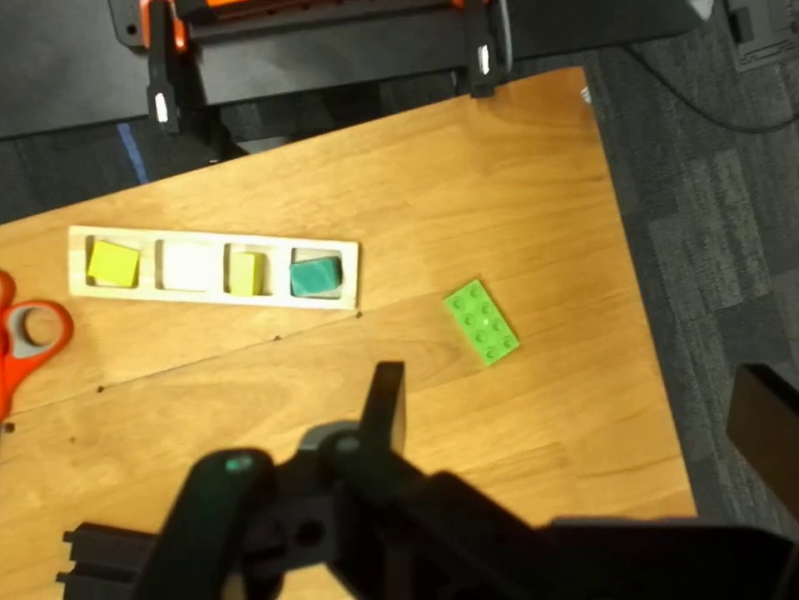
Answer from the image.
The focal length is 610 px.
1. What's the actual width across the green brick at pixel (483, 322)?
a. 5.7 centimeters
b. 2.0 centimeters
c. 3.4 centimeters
c
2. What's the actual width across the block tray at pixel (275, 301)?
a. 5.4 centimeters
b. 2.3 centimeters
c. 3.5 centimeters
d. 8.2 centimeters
a
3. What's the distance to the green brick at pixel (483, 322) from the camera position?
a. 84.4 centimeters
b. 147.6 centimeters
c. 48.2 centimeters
c
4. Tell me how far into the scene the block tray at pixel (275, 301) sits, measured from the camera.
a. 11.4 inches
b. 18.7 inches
b
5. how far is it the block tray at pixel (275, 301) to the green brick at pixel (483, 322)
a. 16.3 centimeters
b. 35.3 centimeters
a
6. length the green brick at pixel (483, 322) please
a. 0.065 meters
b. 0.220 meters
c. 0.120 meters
a
